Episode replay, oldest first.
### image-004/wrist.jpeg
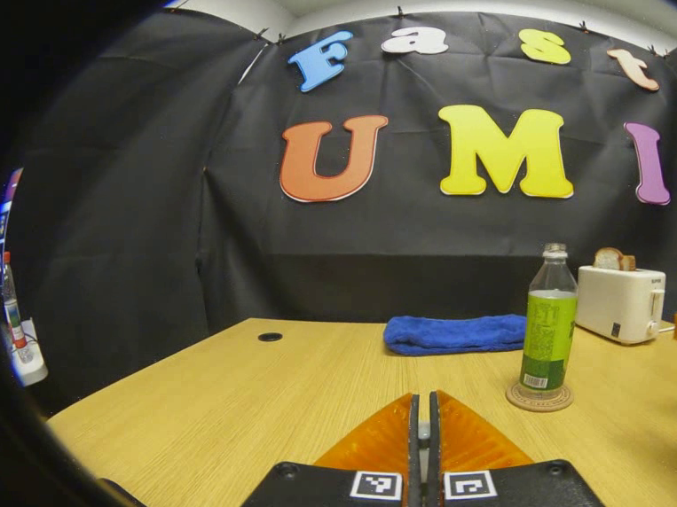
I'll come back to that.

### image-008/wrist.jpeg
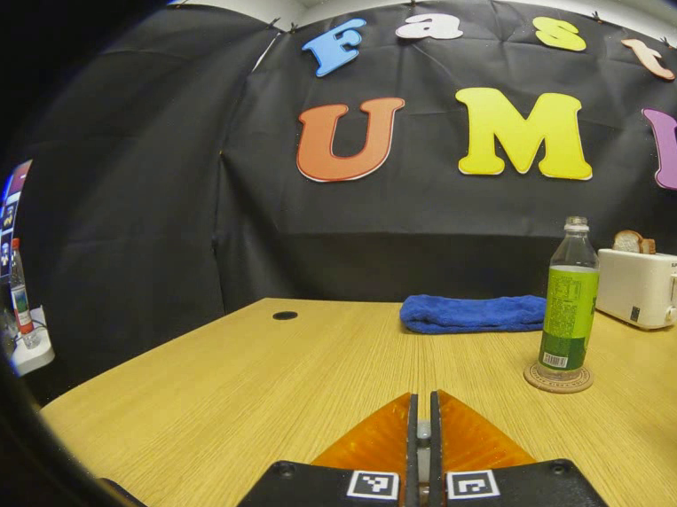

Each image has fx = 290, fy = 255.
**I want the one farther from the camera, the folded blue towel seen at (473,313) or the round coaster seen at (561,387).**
The folded blue towel.

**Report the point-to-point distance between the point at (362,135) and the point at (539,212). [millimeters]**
505 mm.

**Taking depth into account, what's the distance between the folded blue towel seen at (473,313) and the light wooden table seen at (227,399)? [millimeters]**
424 mm.

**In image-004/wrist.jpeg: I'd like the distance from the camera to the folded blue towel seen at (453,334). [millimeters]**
472 mm.

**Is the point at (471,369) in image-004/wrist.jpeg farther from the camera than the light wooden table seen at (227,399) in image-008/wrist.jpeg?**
Yes.

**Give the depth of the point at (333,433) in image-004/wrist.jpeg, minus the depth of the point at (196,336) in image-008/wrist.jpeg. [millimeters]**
-228 mm.

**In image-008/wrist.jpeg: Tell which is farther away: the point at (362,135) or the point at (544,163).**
The point at (362,135).

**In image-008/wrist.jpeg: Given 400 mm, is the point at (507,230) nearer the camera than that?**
No.

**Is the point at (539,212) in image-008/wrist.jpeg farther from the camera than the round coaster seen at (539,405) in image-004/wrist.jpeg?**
Yes.

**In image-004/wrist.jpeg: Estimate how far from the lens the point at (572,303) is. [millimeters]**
215 mm.

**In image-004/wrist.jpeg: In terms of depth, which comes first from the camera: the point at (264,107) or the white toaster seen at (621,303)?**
The white toaster seen at (621,303).

